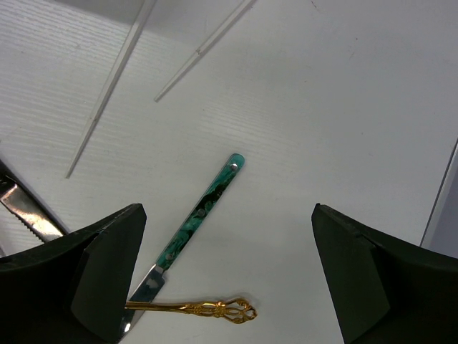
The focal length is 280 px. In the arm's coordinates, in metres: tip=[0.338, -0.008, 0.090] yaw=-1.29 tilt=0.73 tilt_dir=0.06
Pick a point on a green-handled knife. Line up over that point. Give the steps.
Green-handled knife: pixel (202, 209)
Where the gripper would land: (207, 180)
Error right in the picture: about -0.006 m
Error up in the picture: about -0.023 m
Picture right, in the arm's axes = (cos(yaw), sin(yaw)) = (cos(-1.29), sin(-1.29)) = (0.277, -0.961)
Picture up, in the arm's axes = (-sin(yaw), cos(yaw)) = (0.961, 0.277)
Move = error right * picture right + error up * picture up = -0.006 * (0.277, -0.961) + (-0.023) * (0.961, 0.277) = (-0.024, -0.001) m
Target = tip + move = (0.338, -0.008) + (-0.024, -0.001) = (0.314, -0.009) m
Length of the move = sqrt((-0.024)^2 + (-0.001)^2) = 0.024 m
Lined up before moving (within 0.02 m)? 0.024 >= 0.02, so no
